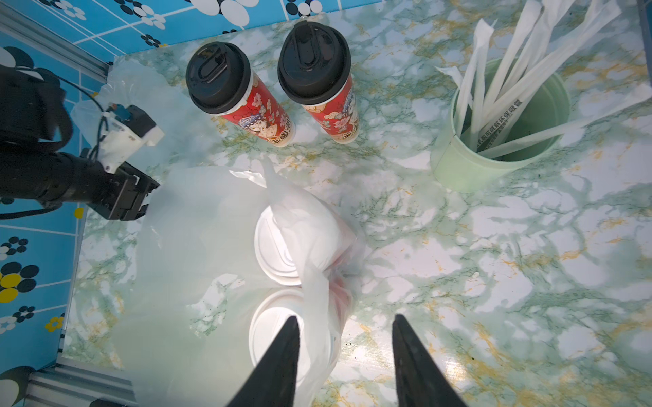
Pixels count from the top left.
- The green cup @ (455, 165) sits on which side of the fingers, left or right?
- Right.
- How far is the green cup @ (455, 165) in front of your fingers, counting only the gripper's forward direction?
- 20.2 cm.
